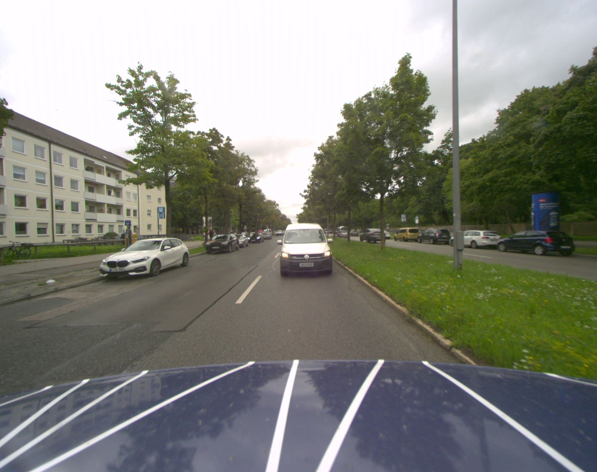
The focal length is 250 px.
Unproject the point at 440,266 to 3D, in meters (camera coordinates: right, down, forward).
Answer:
(5.16, 1.11, 9.18)

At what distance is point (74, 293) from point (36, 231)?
3022 centimetres

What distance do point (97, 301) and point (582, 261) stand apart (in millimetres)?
20622

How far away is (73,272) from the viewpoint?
10.9m

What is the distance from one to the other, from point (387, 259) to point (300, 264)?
4819 mm

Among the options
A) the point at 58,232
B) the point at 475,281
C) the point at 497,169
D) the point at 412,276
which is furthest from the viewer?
the point at 58,232

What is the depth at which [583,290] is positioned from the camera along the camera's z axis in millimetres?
5342

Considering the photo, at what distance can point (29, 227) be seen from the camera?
27.3m

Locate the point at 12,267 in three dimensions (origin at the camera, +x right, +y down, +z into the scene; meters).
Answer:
(-13.59, 1.48, 11.88)

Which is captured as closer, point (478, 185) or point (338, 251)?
point (338, 251)

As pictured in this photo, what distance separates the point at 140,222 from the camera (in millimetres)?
47290

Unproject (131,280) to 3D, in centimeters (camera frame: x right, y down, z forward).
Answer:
(-650, 171, 976)

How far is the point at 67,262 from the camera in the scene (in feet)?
44.2

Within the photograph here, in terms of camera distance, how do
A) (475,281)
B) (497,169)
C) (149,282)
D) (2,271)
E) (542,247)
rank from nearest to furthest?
1. (475,281)
2. (149,282)
3. (2,271)
4. (542,247)
5. (497,169)

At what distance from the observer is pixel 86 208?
36401 mm

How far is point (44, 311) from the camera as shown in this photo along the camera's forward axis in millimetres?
5928

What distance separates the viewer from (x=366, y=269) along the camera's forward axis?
8136mm

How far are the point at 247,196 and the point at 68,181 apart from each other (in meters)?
22.8

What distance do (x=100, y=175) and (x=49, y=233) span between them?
11.7 m

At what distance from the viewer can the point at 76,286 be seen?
8290mm

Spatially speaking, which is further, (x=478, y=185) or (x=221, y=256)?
(x=478, y=185)

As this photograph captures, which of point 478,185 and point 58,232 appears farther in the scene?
point 58,232

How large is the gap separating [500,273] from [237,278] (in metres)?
8.33
